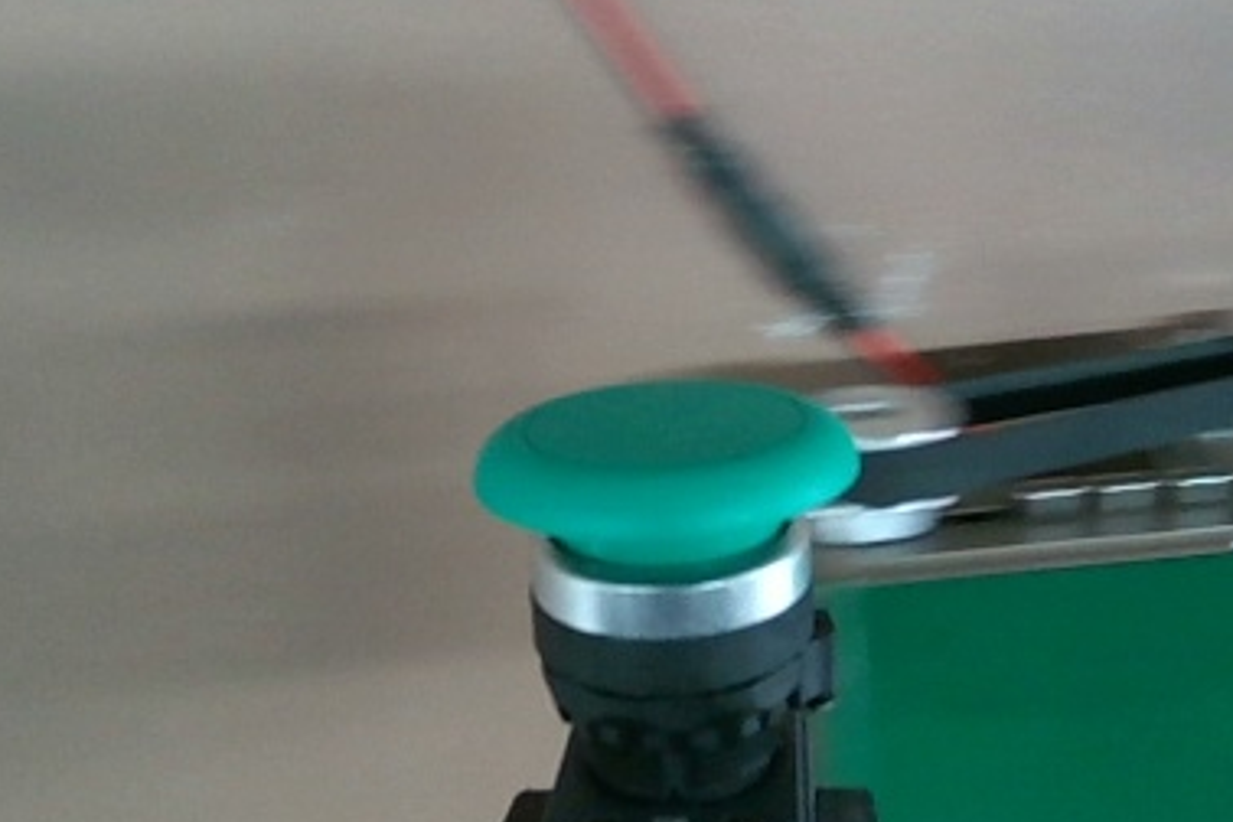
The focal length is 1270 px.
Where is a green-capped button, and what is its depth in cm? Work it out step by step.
Position in the image: (650, 477)
Edges: (474, 481), (849, 481)
Apparent span = 849 - 474 = 375 px
Actual span ≈ 3.5 cm
Depth = focal length × actual span / apparent span = 1270 × 3.5 / 375 = 11.9 cm
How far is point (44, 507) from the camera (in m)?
0.263
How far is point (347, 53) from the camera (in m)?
0.242
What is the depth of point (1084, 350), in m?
0.286
